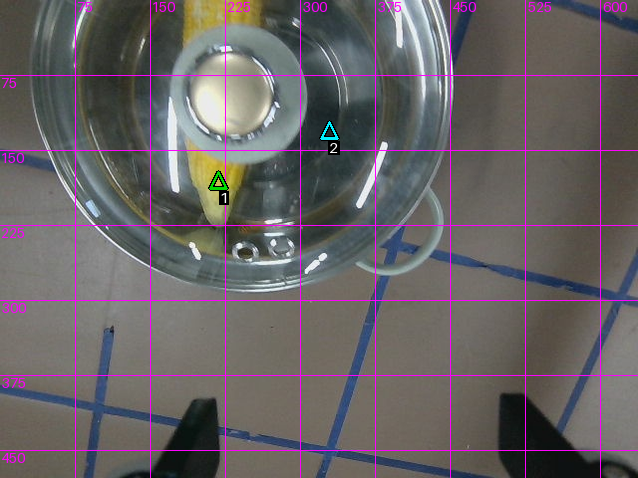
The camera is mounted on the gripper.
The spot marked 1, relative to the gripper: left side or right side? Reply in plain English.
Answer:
Aligning the TCP with the spot marked 1 requires a shift to the left.
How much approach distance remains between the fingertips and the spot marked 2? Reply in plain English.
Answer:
The approach-axis offset between the TCP and the spot marked 2 is 9.1 inches.
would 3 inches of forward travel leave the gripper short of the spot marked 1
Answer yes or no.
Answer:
Yes
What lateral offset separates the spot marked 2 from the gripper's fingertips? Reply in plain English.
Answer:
Measured sideways from the fingers, the position of the spot marked 2 is 0.2 inches to the left.
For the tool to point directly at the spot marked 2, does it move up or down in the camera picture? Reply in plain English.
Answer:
For the fingers to point right at the spot marked 2, the wrist-cam view says move up.
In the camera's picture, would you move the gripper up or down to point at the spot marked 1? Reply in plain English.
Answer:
In my own camera frame, to point at the spot marked 1 I have to go up.
